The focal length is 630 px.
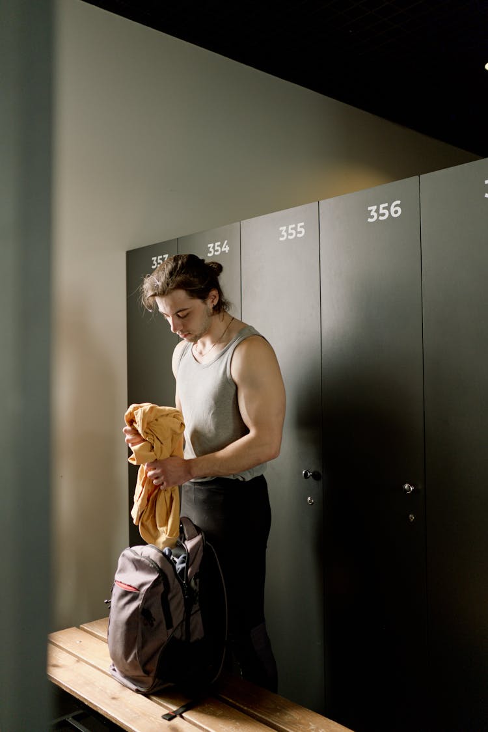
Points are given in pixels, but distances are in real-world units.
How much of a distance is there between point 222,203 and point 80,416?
55.5 inches

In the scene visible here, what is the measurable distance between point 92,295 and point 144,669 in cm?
173

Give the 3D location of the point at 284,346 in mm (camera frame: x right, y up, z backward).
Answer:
(151, 72, -2332)

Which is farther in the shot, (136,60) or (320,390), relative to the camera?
(136,60)

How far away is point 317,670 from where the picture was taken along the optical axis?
7.30 feet

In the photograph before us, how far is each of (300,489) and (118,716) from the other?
37.3 inches

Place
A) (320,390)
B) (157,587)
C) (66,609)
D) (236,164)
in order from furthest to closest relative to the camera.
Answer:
(236,164) → (66,609) → (320,390) → (157,587)

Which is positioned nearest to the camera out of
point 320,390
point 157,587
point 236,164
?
point 157,587

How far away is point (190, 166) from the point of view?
3.30m

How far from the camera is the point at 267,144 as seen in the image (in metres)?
3.64

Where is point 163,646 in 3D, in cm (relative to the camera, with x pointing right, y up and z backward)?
(-22, -77, -171)

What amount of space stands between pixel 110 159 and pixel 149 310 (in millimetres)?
927

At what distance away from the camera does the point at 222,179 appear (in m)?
3.45

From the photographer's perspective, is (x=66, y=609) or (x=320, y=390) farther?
(x=66, y=609)

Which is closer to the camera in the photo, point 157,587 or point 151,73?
point 157,587

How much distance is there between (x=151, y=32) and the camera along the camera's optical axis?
3.11 m

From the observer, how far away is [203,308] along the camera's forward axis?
2.01 meters

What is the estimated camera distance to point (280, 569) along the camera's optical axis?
2.36 m

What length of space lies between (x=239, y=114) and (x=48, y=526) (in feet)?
11.7

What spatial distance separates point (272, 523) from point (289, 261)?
979 mm

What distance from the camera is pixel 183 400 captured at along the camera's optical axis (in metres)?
2.11

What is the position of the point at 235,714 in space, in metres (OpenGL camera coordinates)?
(-0.02, -0.94, -1.70)

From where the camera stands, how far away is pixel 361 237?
2.07 meters
